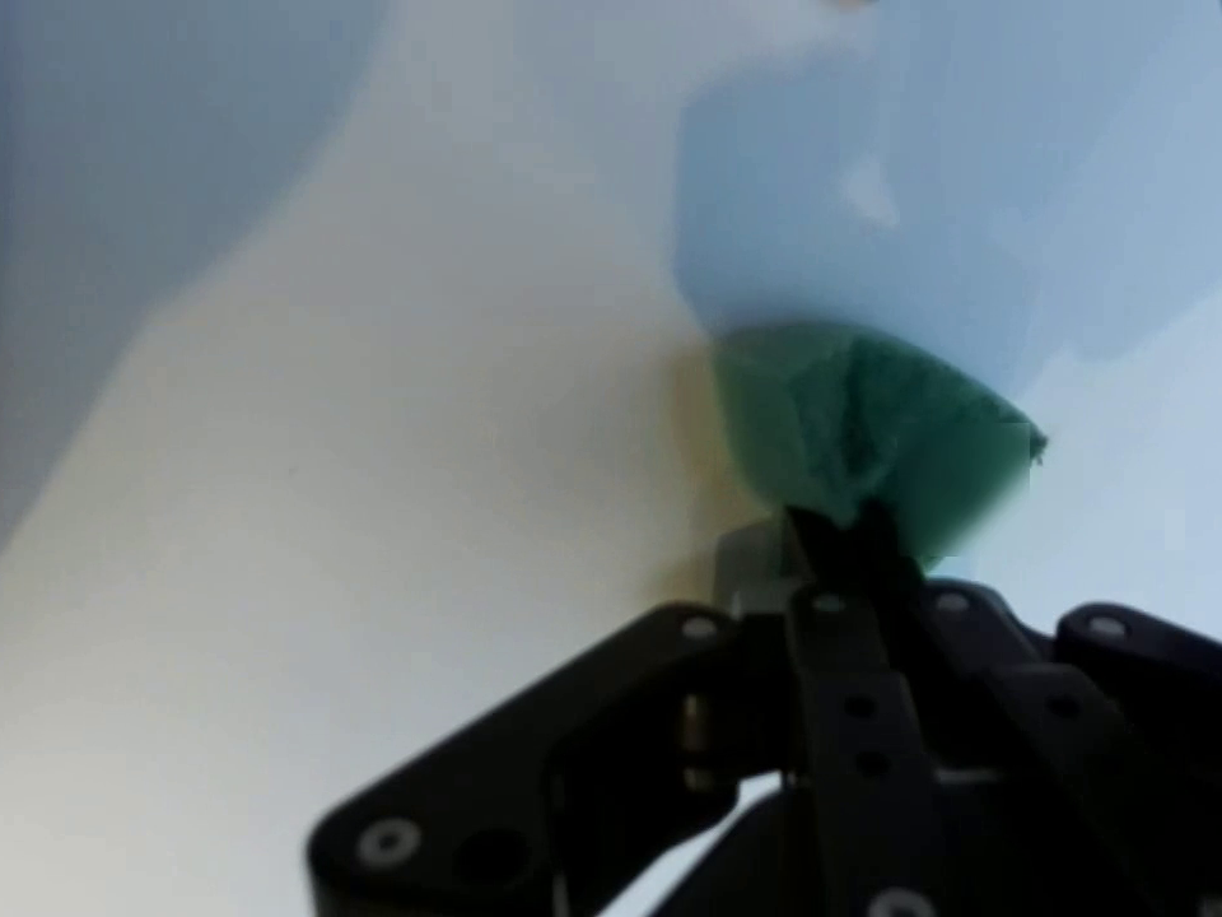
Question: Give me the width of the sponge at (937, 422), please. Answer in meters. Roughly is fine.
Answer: It measures about 0.03 m.

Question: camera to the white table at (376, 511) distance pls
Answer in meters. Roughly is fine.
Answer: 0.16 m or so.

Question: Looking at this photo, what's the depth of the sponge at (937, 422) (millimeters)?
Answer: It's about 158 mm away.

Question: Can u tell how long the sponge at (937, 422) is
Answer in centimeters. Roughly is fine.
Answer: I make the sponge at (937, 422) about 6 cm.

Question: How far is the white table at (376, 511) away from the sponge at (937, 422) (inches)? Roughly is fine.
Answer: Approximately 4 in.

